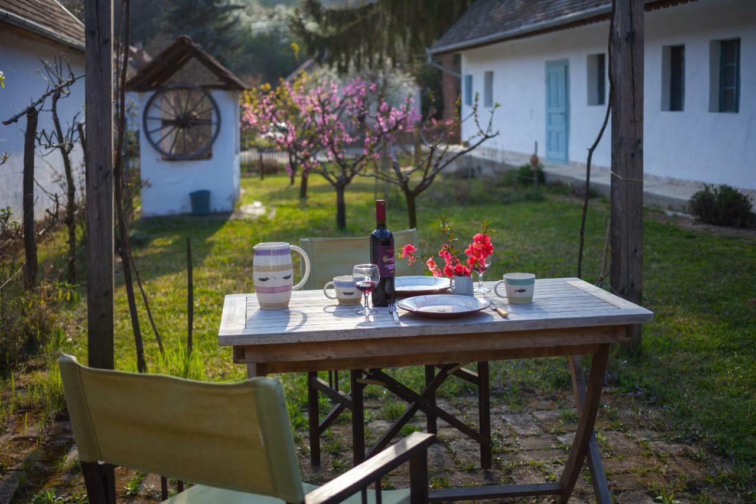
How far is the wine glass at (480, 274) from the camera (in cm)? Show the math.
Endpoints: (488, 255), (485, 293)
Physical size ≈ 15.2 cm
Size in pixels = sqrt((488 - 485)^2 + (293 - 255)^2) = 38 px
Focal length ≈ 800 px
Depth = focal length * physical size / size in pixels = 800 * 15.2 / 38 = 320.0 cm
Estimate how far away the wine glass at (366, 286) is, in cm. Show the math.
Endpoints: (364, 264), (368, 315)
Physical size ≈ 19.0 cm
Size in pixels = sqrt((368 - 364)^2 + (315 - 264)^2) = 51 px
Depth = focal length * physical size / size in pixels = 800 * 19.0 / 51 = 298.0 cm
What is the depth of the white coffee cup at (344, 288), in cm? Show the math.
Endpoints: (323, 292), (361, 292)
Physical size ≈ 15.1 cm
Size in pixels = 361 - 323 = 38 px
Depth = focal length * physical size / size in pixels = 800 * 15.1 / 38 = 317.9 cm
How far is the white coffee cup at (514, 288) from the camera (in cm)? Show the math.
Endpoints: (493, 287), (534, 287)
Physical size ≈ 15.7 cm
Size in pixels = 534 - 493 = 41 px
Depth = focal length * physical size / size in pixels = 800 * 15.7 / 41 = 306.3 cm
